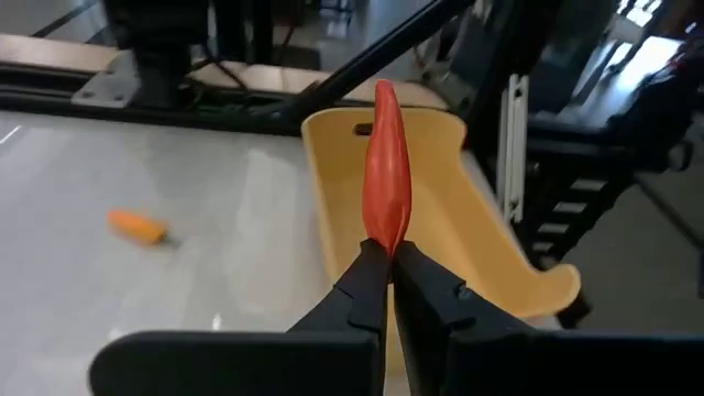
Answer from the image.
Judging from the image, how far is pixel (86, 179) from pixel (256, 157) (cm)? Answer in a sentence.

The Euclidean distance from pixel (86, 179) to pixel (256, 157) measures 15cm.

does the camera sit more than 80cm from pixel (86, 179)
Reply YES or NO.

NO

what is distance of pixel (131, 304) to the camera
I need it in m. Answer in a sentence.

Measured from the camera, pixel (131, 304) is 0.24m away.

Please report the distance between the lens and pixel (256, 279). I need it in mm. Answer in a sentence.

In this image, the depth of pixel (256, 279) is roughly 264mm.

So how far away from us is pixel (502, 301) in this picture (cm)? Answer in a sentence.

Pixel (502, 301) has a depth from the camera of 26cm.

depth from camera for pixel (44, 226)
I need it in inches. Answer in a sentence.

The estimated depth of pixel (44, 226) from the camera is 11in.

